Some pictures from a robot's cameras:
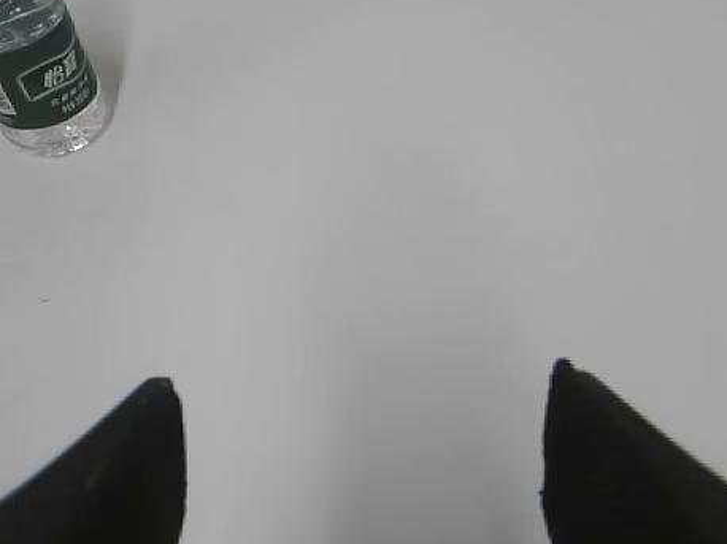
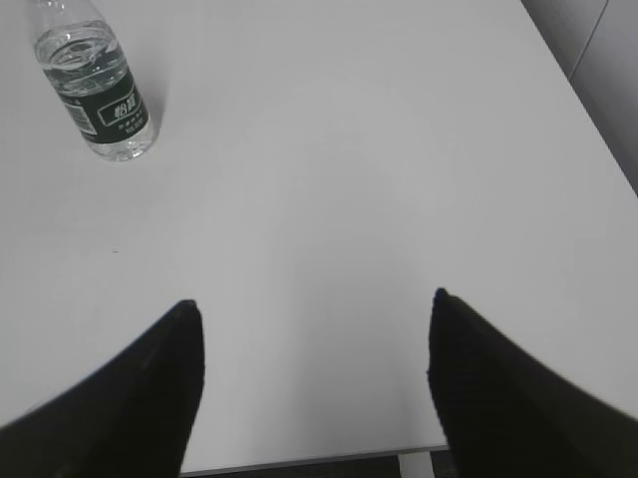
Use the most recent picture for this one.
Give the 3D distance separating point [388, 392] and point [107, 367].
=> 26.3 cm
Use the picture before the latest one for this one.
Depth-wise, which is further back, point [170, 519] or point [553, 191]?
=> point [553, 191]
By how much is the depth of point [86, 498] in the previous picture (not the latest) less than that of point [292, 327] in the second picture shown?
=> 26.5 cm
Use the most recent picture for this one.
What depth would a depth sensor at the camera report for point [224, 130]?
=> 46.9 cm
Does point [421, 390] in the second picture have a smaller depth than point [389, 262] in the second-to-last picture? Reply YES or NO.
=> YES
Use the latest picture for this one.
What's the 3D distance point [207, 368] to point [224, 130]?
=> 23.1 cm
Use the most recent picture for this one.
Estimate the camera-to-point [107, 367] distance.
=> 8.6 cm
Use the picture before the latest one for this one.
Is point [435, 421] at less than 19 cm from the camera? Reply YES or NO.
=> NO
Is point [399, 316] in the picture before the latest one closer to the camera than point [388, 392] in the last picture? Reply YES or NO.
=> NO
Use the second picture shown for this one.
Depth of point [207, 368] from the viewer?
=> 33.3 cm
